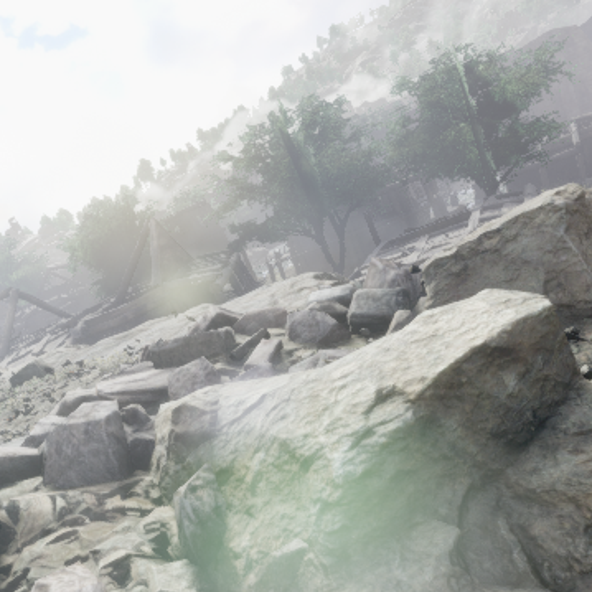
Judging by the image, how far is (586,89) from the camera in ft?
224

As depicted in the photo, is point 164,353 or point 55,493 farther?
point 164,353

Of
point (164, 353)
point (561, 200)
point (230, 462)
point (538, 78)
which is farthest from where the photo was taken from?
point (538, 78)

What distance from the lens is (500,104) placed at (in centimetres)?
3207

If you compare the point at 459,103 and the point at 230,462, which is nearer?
the point at 230,462

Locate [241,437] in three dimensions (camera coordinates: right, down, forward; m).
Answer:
(-0.24, 0.62, 2.22)

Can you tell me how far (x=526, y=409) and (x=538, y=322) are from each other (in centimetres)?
29

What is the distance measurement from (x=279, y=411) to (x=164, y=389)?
2.05 meters

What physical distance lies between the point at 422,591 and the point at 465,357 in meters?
0.70

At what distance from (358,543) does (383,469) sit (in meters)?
0.24

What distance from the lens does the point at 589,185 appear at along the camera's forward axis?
41383 mm

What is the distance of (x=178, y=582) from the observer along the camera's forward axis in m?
1.92

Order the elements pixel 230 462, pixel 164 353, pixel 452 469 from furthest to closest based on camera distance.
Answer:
pixel 164 353 → pixel 230 462 → pixel 452 469

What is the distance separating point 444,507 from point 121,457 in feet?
6.09

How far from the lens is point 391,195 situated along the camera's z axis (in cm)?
4270

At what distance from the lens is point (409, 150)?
31.2 metres

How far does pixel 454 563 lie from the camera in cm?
156

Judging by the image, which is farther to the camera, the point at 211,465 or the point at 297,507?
the point at 211,465

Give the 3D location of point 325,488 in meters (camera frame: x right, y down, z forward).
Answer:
(0.09, 0.62, 1.67)

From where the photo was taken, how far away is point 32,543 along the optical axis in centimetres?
226

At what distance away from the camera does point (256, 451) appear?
2.10m

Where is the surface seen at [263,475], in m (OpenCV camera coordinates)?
(-0.13, 0.70, 1.99)

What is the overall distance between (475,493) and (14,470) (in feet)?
8.36
